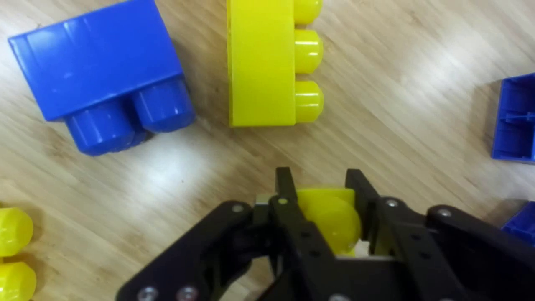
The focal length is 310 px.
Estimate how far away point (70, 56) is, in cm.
13.5
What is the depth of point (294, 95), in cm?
18.3
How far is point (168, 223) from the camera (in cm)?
20.3
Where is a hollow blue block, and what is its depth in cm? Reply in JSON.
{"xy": [515, 119], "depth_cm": 22.6}
